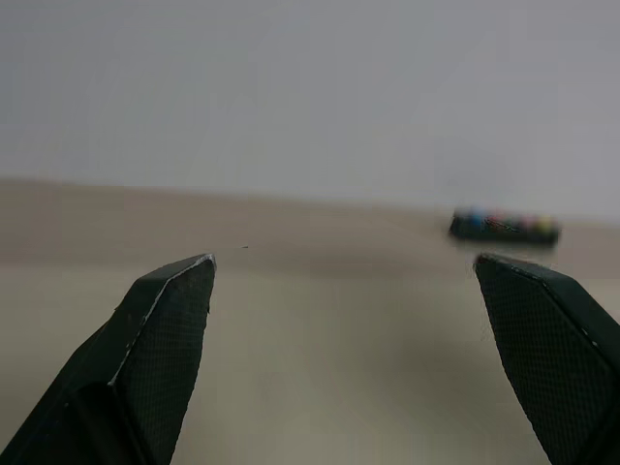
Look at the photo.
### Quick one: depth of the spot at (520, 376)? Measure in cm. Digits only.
8.0

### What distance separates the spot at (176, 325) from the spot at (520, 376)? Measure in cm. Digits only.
7.2

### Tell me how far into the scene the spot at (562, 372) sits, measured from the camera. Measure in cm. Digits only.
6.7

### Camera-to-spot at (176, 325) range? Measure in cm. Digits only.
7.6

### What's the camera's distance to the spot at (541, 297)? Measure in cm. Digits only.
7.3

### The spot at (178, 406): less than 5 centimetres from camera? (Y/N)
N.

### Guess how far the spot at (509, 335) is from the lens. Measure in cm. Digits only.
8.5

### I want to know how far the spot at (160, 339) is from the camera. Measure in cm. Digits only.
6.8

